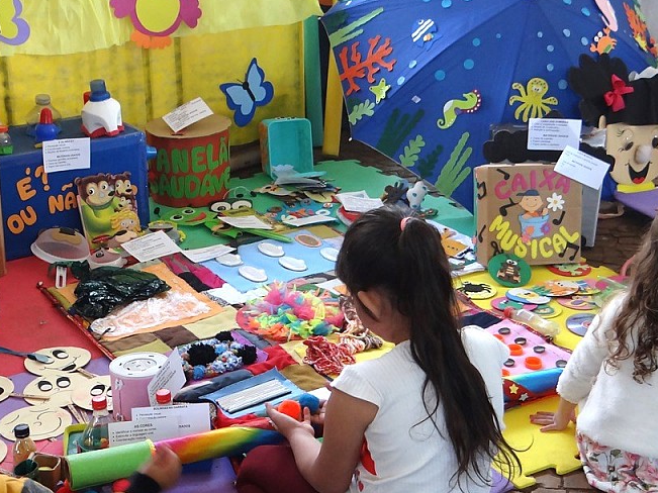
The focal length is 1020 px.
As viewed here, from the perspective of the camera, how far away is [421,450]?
7.13 feet

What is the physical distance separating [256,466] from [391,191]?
2098mm

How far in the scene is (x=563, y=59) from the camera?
3.75 meters

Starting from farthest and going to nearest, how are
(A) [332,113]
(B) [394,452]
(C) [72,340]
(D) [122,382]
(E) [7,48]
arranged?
(A) [332,113], (E) [7,48], (C) [72,340], (D) [122,382], (B) [394,452]

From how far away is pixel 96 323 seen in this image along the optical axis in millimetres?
3447

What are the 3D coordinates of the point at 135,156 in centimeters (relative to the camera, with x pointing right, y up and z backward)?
(-78, 36, -410)

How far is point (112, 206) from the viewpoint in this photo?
407cm

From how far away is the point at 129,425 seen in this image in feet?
8.69

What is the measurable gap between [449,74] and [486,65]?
0.14 metres

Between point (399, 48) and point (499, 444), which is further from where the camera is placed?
point (399, 48)

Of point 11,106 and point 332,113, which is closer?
point 11,106

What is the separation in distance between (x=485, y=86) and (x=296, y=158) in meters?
1.38

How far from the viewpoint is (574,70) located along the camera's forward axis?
3.74 m

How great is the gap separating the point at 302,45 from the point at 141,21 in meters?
0.99

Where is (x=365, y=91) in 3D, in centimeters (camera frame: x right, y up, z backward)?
(14, 58, -387)

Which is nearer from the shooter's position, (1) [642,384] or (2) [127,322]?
(1) [642,384]

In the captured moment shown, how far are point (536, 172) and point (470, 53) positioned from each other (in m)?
0.54

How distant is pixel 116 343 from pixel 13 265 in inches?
31.6

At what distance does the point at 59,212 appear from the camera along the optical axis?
13.2ft

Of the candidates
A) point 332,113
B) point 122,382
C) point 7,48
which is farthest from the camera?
point 332,113

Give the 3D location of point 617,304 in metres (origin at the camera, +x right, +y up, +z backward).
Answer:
(0.72, -0.15, -2.59)

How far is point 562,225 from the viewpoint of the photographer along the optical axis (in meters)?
4.01

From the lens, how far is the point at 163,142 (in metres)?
4.35
